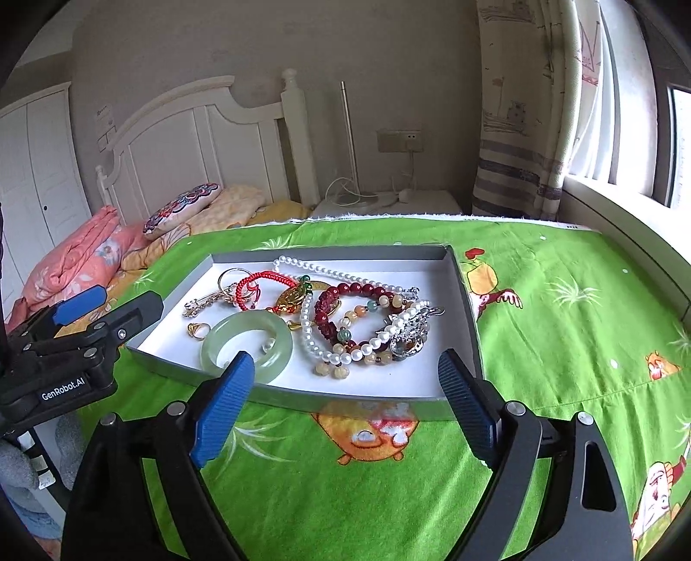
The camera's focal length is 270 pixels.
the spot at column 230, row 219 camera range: 33.5 inches.
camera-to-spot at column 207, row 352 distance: 7.2 inches.
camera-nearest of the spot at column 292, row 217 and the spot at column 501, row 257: The spot at column 501, row 257.
